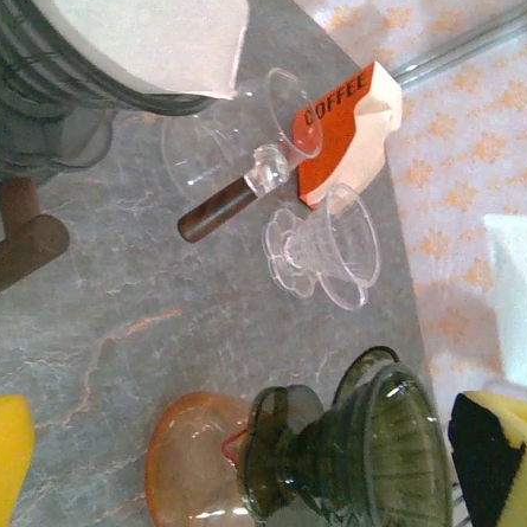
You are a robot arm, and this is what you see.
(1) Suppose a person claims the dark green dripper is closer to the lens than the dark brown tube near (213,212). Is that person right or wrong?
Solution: Right.
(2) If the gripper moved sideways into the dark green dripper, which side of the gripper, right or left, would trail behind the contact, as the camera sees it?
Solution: Left.
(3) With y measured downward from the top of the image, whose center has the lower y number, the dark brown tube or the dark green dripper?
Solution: The dark brown tube.
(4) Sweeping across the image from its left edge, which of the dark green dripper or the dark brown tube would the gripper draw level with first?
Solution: The dark brown tube.
